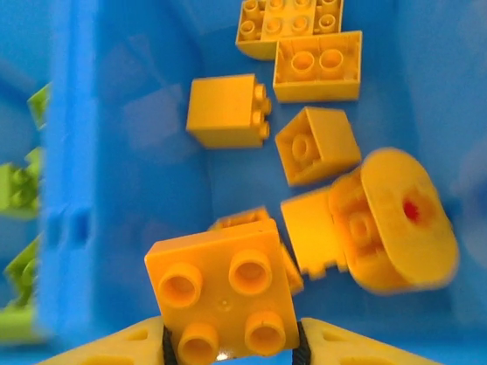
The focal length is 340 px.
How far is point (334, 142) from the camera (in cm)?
18.1
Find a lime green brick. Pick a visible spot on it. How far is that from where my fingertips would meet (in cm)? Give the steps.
Where the fingertips would meet: pixel (239, 335), depth ≈ 9.3 cm
Lime green brick: pixel (13, 196), depth ≈ 22.9 cm
Forward = object depth - fingertip depth = 22.9 - 9.3 = 13.6 cm
Right of the fingertips ≈ -15.2 cm
Down from the fingertips ≈ -4.2 cm
Total distance = sqrt(forward^2 + right^2 + down^2) = sqrt(13.6^2 + (-15.2)^2 + (-4.2)^2) = 20.8 cm
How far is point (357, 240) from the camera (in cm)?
16.3
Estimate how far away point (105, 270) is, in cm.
11.2
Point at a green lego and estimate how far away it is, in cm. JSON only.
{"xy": [38, 102], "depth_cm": 26.4}
